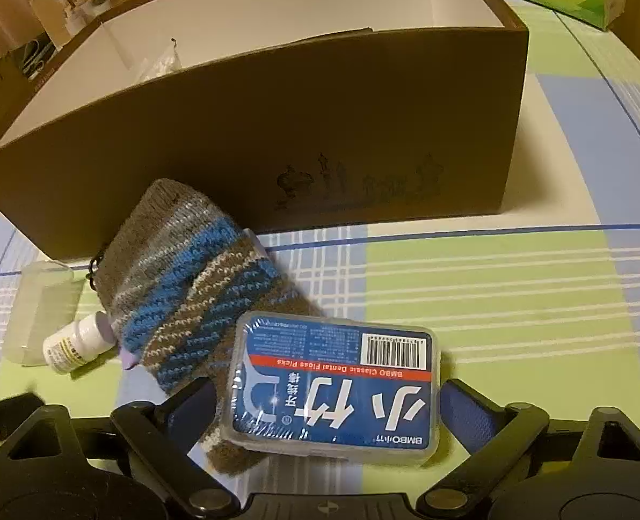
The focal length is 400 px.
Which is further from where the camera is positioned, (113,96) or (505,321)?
(505,321)

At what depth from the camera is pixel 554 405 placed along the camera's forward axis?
0.154 meters

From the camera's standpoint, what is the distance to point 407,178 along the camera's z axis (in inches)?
7.94

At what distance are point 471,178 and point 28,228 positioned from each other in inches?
11.92

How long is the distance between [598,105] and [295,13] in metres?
0.288

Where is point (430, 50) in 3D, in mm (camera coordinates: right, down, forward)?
(42, -83, 138)

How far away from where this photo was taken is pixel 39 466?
5.4cm

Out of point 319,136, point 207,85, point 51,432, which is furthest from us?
point 319,136

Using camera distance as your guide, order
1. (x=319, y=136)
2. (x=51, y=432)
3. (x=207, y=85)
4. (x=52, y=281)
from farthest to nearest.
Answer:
1. (x=52, y=281)
2. (x=319, y=136)
3. (x=207, y=85)
4. (x=51, y=432)

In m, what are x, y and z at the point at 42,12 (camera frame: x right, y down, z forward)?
(-0.352, -0.323, 0.343)

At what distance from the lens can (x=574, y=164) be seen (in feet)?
0.746

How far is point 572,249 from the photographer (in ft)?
0.642

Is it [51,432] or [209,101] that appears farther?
[209,101]

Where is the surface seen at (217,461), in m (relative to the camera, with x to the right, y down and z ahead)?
(-0.048, 0.092, 0.164)

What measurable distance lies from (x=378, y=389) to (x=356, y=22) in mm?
347

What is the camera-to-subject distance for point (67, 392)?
0.215 metres

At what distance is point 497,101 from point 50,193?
257 millimetres

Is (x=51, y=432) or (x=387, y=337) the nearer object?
(x=51, y=432)

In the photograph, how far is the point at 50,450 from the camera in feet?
0.225

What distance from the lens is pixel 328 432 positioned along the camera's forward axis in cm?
13.8

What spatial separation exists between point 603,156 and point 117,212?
1.087 ft

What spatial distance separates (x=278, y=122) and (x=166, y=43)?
292mm

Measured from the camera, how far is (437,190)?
0.207 metres
